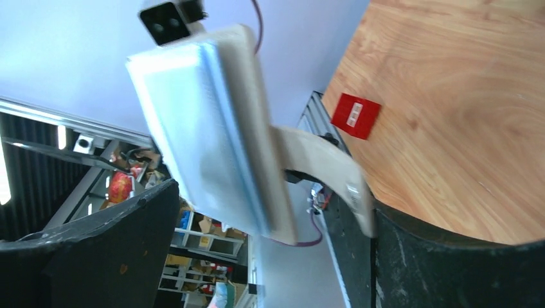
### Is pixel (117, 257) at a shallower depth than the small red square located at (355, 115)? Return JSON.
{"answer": true}

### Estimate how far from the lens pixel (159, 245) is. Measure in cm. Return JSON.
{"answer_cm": 11.7}

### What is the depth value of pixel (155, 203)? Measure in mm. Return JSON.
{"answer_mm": 114}

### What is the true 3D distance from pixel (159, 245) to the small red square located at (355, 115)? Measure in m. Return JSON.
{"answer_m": 0.409}

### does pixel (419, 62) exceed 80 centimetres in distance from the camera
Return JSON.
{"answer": false}

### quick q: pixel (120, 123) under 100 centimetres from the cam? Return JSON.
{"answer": true}

